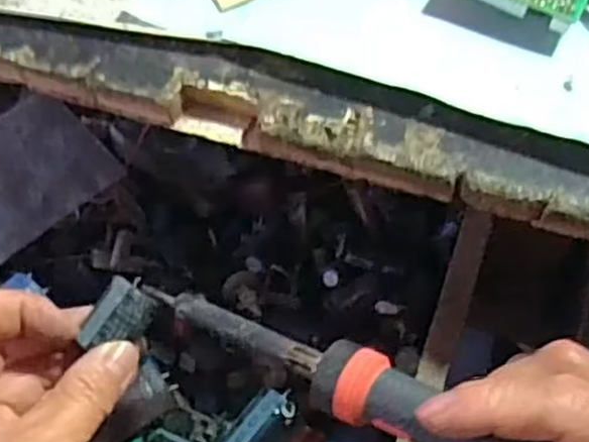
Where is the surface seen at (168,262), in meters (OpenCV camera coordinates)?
(-0.066, 0.022, 0.415)

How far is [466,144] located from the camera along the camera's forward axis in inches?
11.46

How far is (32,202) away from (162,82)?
128mm

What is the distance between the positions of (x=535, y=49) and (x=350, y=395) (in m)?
0.156

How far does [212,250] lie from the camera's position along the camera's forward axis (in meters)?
0.426

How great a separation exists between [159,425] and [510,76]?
0.768 feet

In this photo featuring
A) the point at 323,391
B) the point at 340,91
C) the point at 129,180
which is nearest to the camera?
the point at 323,391

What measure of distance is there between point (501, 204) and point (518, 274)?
0.660ft

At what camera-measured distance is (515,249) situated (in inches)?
18.67

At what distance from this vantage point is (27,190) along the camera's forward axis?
0.407 m

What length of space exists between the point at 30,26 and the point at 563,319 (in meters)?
0.331

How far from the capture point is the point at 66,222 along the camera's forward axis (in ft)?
1.389

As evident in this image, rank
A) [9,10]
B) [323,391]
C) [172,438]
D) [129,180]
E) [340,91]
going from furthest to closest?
[129,180]
[172,438]
[9,10]
[340,91]
[323,391]

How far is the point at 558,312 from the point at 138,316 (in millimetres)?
264

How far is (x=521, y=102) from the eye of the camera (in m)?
0.290

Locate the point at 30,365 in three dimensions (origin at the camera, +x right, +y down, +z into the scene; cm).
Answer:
(-10.8, 5.9, 32.7)

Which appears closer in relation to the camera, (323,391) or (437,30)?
(323,391)

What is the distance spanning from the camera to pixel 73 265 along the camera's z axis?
0.413 meters

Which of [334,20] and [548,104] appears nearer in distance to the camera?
[548,104]

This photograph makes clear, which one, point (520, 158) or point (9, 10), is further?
point (9, 10)

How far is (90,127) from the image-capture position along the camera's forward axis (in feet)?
1.400

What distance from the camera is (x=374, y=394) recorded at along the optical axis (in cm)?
26.2

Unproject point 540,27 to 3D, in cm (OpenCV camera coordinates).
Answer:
(10.0, -7.8, 31.1)
